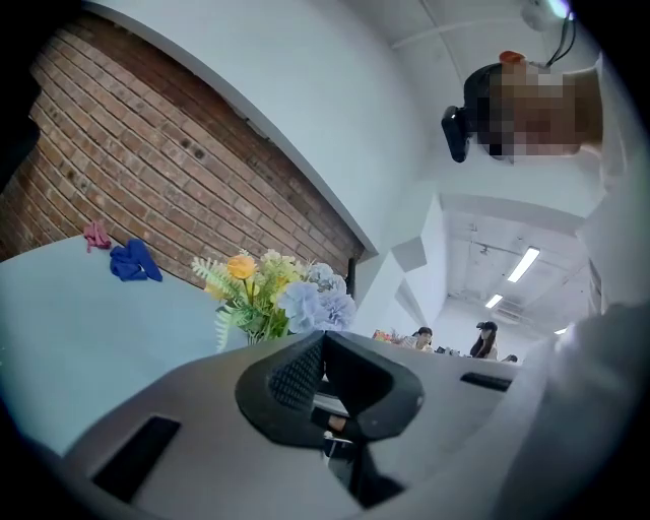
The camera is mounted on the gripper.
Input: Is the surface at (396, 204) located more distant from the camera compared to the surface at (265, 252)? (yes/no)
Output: yes
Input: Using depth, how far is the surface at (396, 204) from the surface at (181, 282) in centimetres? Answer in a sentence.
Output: It comes to 131.9 cm.
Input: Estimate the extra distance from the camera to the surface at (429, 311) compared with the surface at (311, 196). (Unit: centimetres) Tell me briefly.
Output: About 203.8 cm further away.
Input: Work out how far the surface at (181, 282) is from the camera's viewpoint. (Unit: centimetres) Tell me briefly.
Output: Looks like 45.7 cm.
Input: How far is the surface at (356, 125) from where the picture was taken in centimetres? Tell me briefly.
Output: Estimated at 64.7 cm.
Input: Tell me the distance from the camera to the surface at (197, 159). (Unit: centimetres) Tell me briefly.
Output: 41.2 cm.
